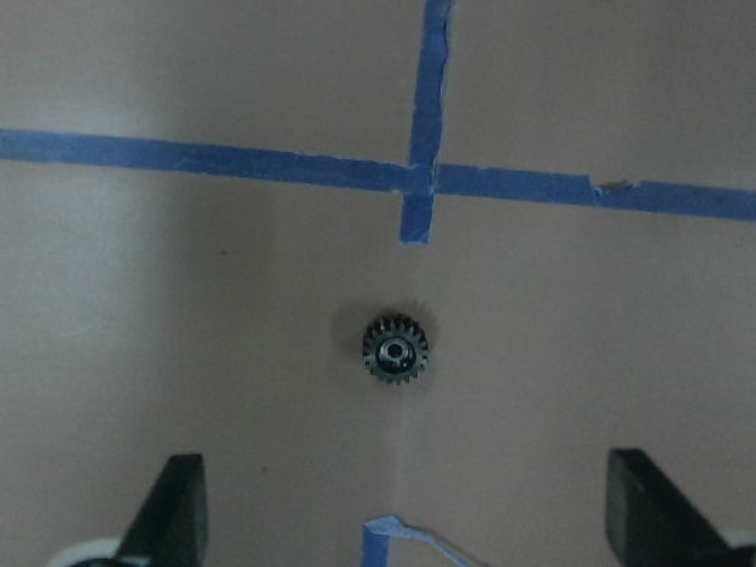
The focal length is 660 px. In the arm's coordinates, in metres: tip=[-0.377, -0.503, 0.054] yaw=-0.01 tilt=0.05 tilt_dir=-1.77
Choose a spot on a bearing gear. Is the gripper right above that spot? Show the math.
Bearing gear: at (395, 347)
Going straight down, the gripper lands at: (390, 370)
Error right in the image ~ 0.002 m
Error up in the image ~ 0.008 m
Image right, in the arm's axes = (cos(yaw), sin(yaw)) = (cos(-0.01), sin(-0.01)) = (1.000, -0.010)
Image up, in the arm's axes = (-sin(yaw), cos(yaw)) = (0.010, 1.000)
Move = error right * image right + error up * image up = 0.002 * (1.000, -0.010) + 0.008 * (0.010, 1.000) = (0.002, 0.008) m
Goal = tip + move = (-0.377, -0.503) + (0.002, 0.008) = (-0.375, -0.495) m
Length of the move = sqrt(0.002**2 + 0.008**2) = 0.008 m
Lined up (within 0.02 m)? 0.008 < 0.02, so yes
